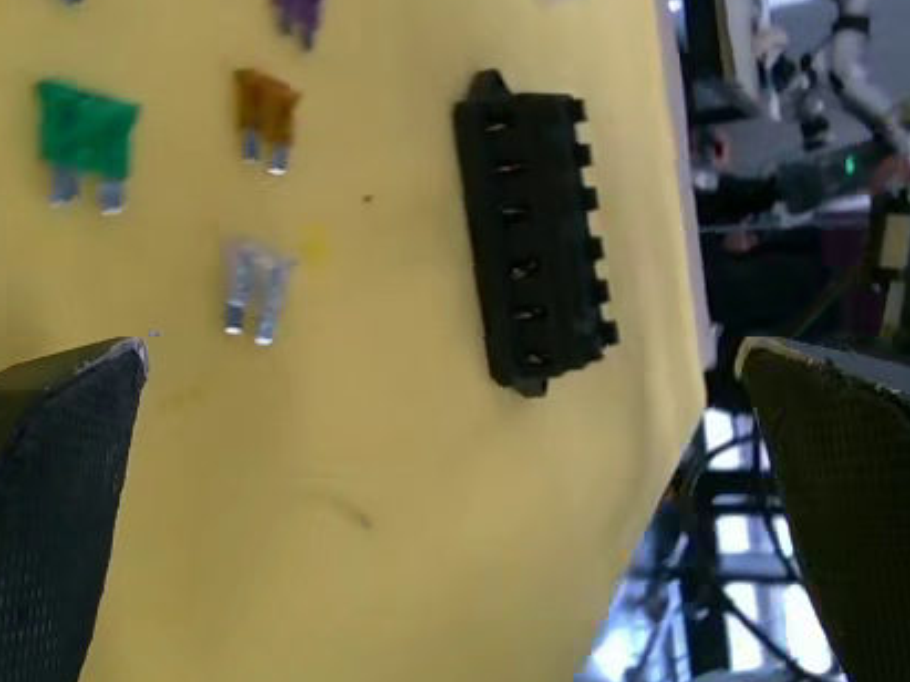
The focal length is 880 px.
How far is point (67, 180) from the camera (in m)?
0.140
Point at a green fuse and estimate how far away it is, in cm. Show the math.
Location: (87, 125)
Opposite edges: (70, 201), (88, 91)
Size in the image = sqrt((88 - 70)^2 + (201 - 91)^2) = 111 px
True size: about 1.9 cm
Depth = focal length * true size / size in the image = 880 * 1.9 / 111 = 15.1 cm
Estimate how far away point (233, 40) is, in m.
0.184
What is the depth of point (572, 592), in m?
0.320
